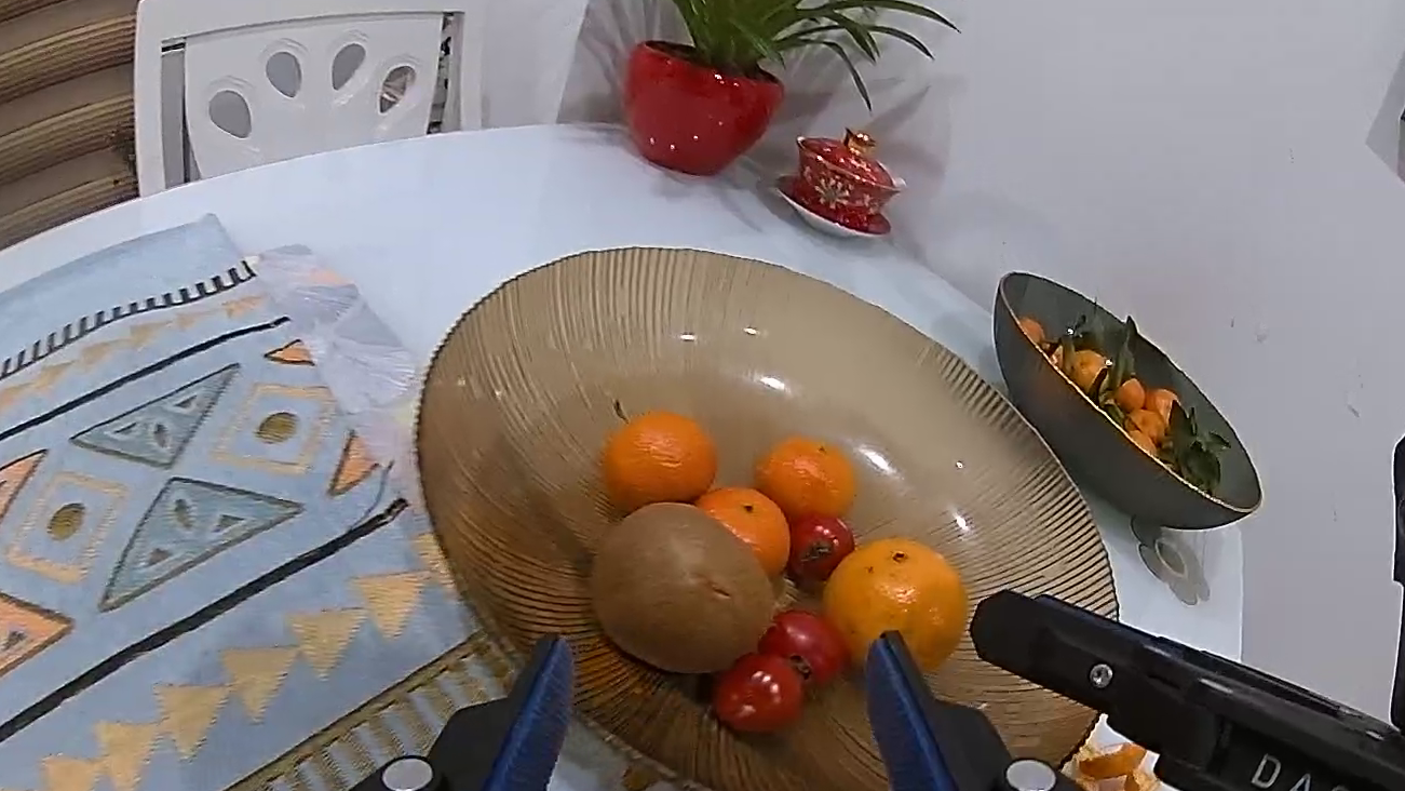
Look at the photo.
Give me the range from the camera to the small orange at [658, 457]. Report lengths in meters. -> About 0.25 meters
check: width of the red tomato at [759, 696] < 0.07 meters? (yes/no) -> Yes
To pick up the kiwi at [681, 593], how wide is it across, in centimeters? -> About 6 centimeters
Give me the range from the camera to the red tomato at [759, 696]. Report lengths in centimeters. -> About 21 centimeters
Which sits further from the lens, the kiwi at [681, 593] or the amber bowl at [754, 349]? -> The amber bowl
